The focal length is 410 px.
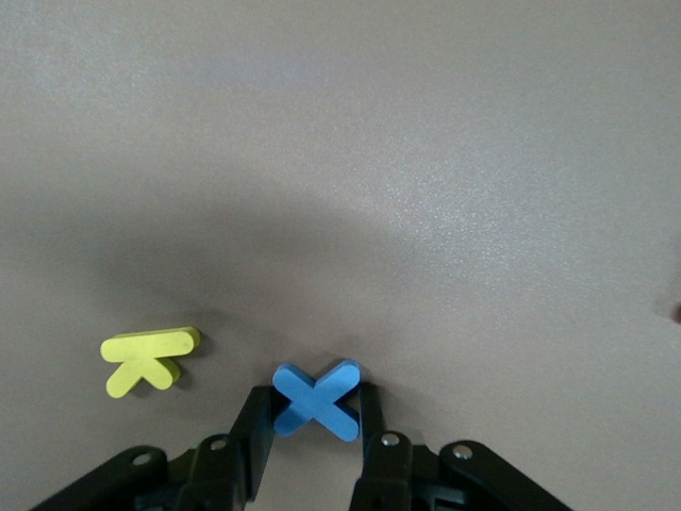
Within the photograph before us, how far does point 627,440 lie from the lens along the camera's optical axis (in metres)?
0.155

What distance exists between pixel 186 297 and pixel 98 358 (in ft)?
0.133

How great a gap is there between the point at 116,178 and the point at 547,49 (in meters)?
0.159

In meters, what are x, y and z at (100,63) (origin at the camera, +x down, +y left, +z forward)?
(-0.068, 0.085, 0.143)

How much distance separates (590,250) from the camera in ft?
0.488

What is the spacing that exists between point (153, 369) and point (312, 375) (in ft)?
0.186

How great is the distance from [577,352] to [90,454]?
7.35 inches

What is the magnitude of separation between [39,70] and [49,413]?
12.5cm

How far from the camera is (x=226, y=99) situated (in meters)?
0.144

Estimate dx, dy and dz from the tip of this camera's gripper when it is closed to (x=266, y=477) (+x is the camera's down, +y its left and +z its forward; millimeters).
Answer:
(24, 18, -8)

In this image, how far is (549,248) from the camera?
14.9cm

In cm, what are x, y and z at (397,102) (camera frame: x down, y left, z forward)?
(-5.4, -1.9, 14.4)

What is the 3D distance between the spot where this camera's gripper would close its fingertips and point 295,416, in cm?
1.7

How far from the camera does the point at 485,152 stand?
0.478 ft

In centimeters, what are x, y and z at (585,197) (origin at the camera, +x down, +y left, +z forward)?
(-2.2, -8.8, 14.7)

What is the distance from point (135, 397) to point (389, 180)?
0.124 metres

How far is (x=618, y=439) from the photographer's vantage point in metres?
0.155

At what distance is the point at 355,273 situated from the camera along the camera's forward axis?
0.489 feet

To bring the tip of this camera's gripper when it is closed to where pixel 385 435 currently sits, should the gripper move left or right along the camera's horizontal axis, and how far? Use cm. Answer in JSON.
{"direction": "right", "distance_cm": 2.3}

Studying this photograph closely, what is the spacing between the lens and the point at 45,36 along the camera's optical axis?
0.466 ft

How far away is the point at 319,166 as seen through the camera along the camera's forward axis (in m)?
0.146

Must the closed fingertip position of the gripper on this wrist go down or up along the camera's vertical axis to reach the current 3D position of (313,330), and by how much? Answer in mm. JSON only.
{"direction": "up", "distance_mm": 33}
